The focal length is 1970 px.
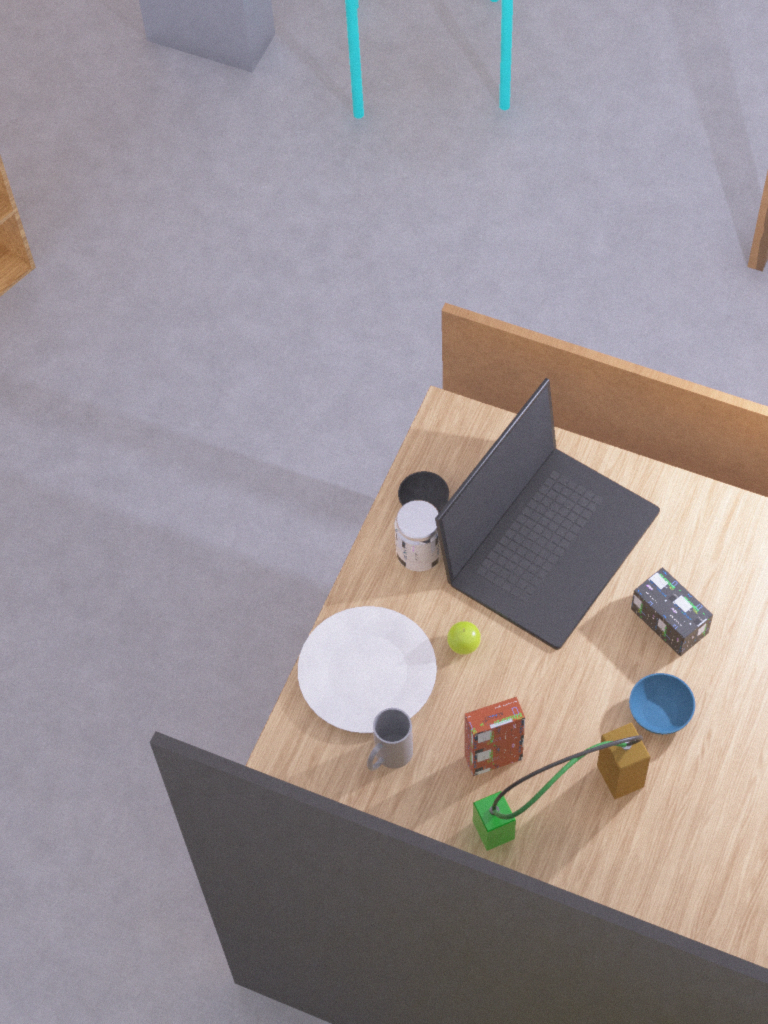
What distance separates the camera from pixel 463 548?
356.7 cm

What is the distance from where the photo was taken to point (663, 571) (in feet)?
11.550

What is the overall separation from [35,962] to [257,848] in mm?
1096

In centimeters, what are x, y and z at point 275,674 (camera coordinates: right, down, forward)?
(-23.9, 35.8, 433.1)

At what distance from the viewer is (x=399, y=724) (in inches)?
134.62

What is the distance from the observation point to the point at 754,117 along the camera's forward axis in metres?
5.064

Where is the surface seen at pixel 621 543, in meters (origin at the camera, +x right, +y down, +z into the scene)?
(0.438, 0.058, 3.625)

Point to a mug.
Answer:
[391,739]

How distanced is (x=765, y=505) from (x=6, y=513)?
182.0 cm

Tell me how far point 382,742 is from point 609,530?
24.63 inches

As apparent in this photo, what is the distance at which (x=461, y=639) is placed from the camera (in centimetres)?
349.5

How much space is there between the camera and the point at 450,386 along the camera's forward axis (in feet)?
13.017

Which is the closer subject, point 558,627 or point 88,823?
point 558,627

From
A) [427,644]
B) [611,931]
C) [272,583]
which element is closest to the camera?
[611,931]

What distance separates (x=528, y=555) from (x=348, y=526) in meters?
0.958

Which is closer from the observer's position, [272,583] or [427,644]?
[427,644]

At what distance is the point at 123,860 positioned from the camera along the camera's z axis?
162.61 inches

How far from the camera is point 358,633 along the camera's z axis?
355.9 cm
